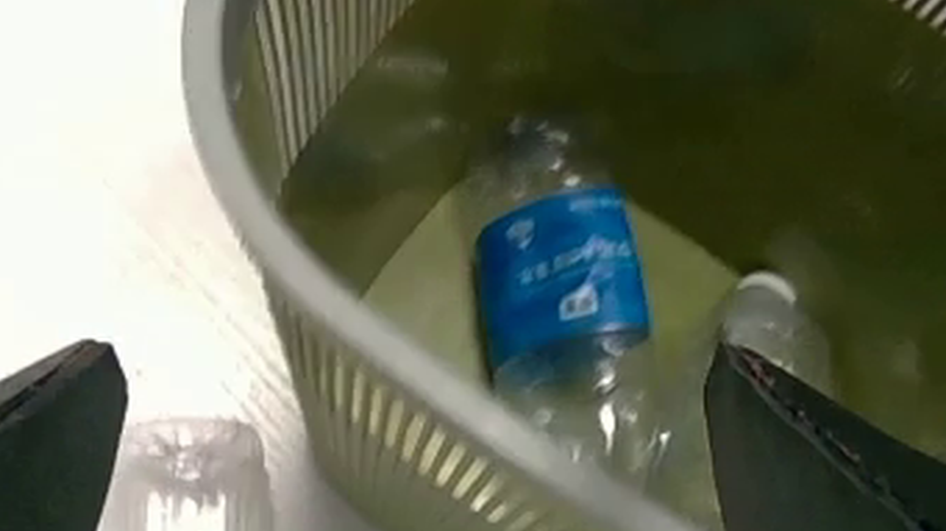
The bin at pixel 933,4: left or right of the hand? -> right
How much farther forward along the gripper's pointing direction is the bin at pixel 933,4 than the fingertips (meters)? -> 0.21 m
